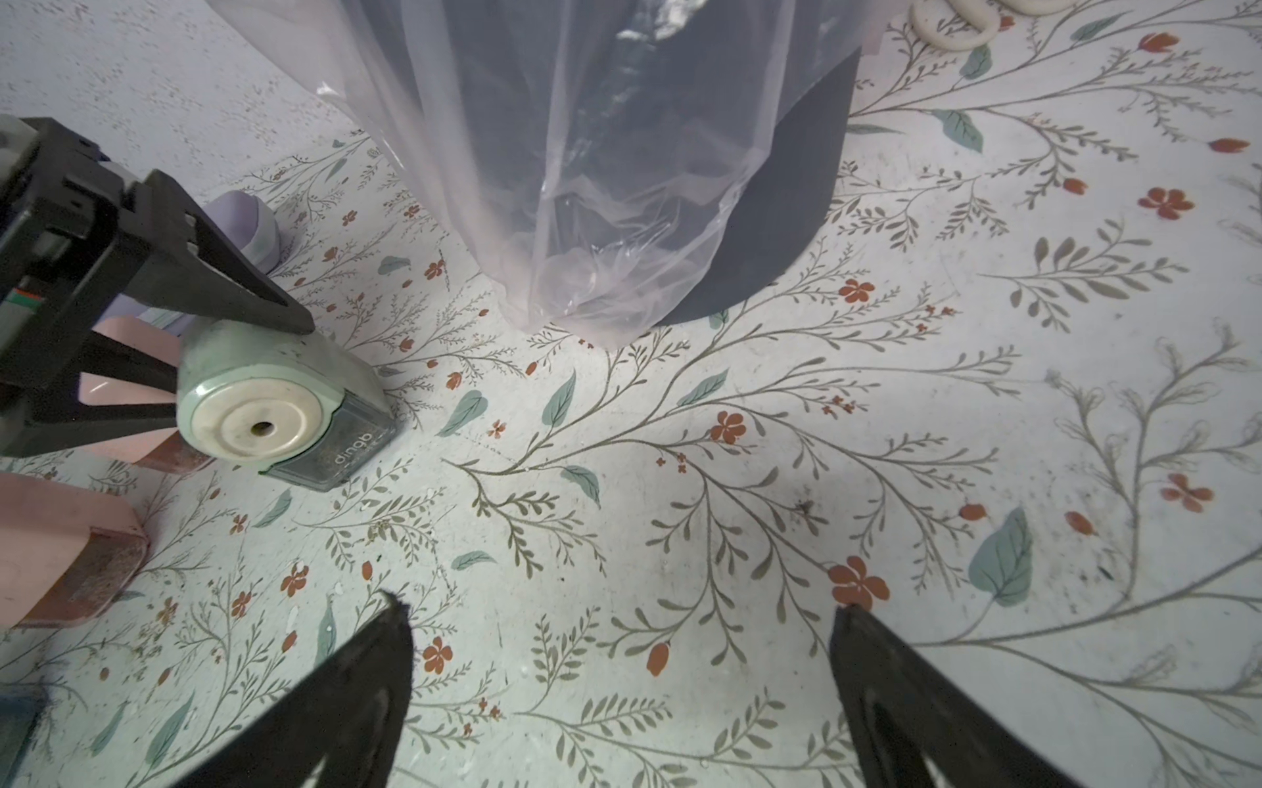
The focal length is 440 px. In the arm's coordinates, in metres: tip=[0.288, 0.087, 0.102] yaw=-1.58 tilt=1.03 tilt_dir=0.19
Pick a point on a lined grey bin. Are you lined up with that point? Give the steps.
Lined grey bin: at (614, 169)
Where the gripper would land if lowered straight down: (704, 653)
Gap right in the image: about 0.004 m
Gap up in the image: about 0.113 m
Image right, in the arm's axes = (cos(yaw), sin(yaw)) = (cos(-1.58), sin(-1.58)) = (-0.009, -1.000)
Image up, in the arm's axes = (-sin(yaw), cos(yaw)) = (1.000, -0.009)
Move = gap right * image right + gap up * image up = 0.004 * (-0.009, -1.000) + 0.113 * (1.000, -0.009) = (0.113, -0.005) m
New position = tip + move = (0.288, 0.087) + (0.113, -0.005) = (0.401, 0.082) m
Length of the move = sqrt(0.113^2 + (-0.005)^2) = 0.113 m
Lined up (within 0.02 m)? 0.113 >= 0.02, so no
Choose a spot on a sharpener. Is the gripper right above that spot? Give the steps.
Sharpener: at (272, 402)
Where the gripper would land if lowered straight down: (704, 653)
Gap right in the image: about -0.181 m
Gap up in the image: about 0.093 m
Image right, in the arm's axes = (cos(yaw), sin(yaw)) = (cos(-1.58), sin(-1.58)) = (-0.009, -1.000)
Image up, in the arm's axes = (-sin(yaw), cos(yaw)) = (1.000, -0.009)
Move = gap right * image right + gap up * image up = -0.181 * (-0.009, -1.000) + 0.093 * (1.000, -0.009) = (0.095, 0.180) m
New position = tip + move = (0.288, 0.087) + (0.095, 0.180) = (0.383, 0.267) m
Length of the move = sqrt(0.095^2 + 0.180^2) = 0.204 m
Lined up (within 0.02 m)? 0.204 >= 0.02, so no
